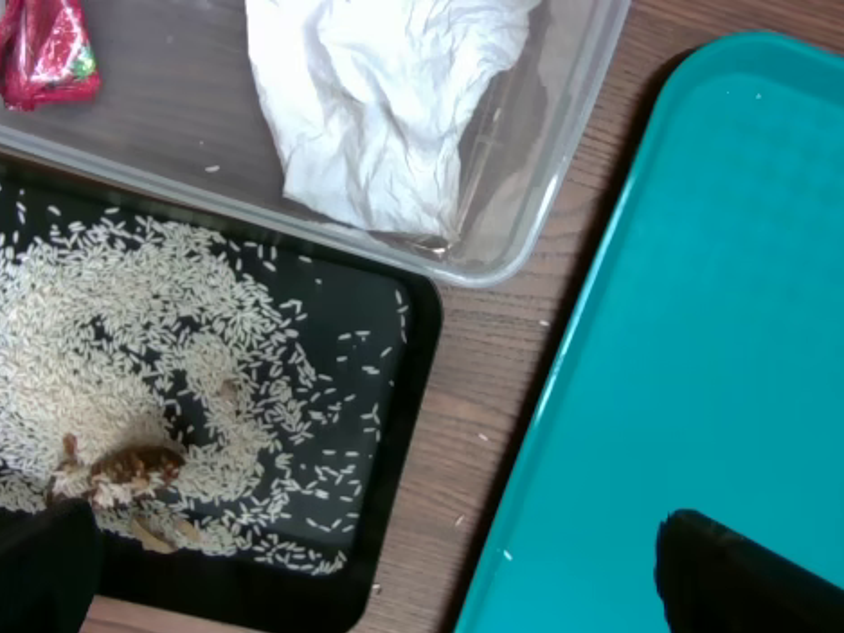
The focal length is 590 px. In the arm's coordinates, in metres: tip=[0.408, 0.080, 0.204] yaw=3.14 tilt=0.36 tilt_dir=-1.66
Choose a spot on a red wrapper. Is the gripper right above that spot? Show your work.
Red wrapper: pixel (38, 62)
Spot straight below the gripper: (367, 353)
Offset right in the picture ~ -0.149 m
Offset up in the picture ~ 0.136 m
Picture right, in the arm's axes = (cos(yaw), sin(yaw)) = (cos(3.14), sin(3.14)) = (-1.000, 0.002)
Picture up, in the arm's axes = (-sin(yaw), cos(yaw)) = (-0.002, -1.000)
Move = offset right * picture right + offset up * picture up = -0.149 * (-1.000, 0.002) + 0.136 * (-0.002, -1.000) = (0.149, -0.136) m
New position = tip + move = (0.408, 0.080) + (0.149, -0.136) = (0.557, -0.056) m
Length of the move = sqrt(0.149**2 + (-0.136)**2) = 0.202 m
Lined up (within 0.02 m)? 0.202 >= 0.02, so no
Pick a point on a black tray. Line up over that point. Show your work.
Black tray: pixel (249, 594)
Spot straight below the gripper: (367, 353)
Offset right in the picture ~ -0.064 m
Offset up in the picture ~ -0.133 m
Picture right, in the arm's axes = (cos(yaw), sin(yaw)) = (cos(3.14), sin(3.14)) = (-1.000, 0.002)
Picture up, in the arm's axes = (-sin(yaw), cos(yaw)) = (-0.002, -1.000)
Move = offset right * picture right + offset up * picture up = -0.064 * (-1.000, 0.002) + (-0.133) * (-0.002, -1.000) = (0.064, 0.133) m
New position = tip + move = (0.408, 0.080) + (0.064, 0.133) = (0.472, 0.213) m
Length of the move = sqrt(0.064**2 + 0.133**2) = 0.148 m
Lined up already (within 0.02 m)? 0.148 >= 0.02, so no
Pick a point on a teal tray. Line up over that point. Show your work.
Teal tray: pixel (749, 396)
Spot straight below the gripper: (367, 353)
Offset right in the picture ~ 0.204 m
Offset up in the picture ~ -0.023 m
Picture right, in the arm's axes = (cos(yaw), sin(yaw)) = (cos(3.14), sin(3.14)) = (-1.000, 0.002)
Picture up, in the arm's axes = (-sin(yaw), cos(yaw)) = (-0.002, -1.000)
Move = offset right * picture right + offset up * picture up = 0.204 * (-1.000, 0.002) + (-0.023) * (-0.002, -1.000) = (-0.204, 0.023) m
New position = tip + move = (0.408, 0.080) + (-0.204, 0.023) = (0.204, 0.103) m
Length of the move = sqrt((-0.204)**2 + 0.023**2) = 0.205 m
Lined up already (within 0.02 m)? 0.205 >= 0.02, so no
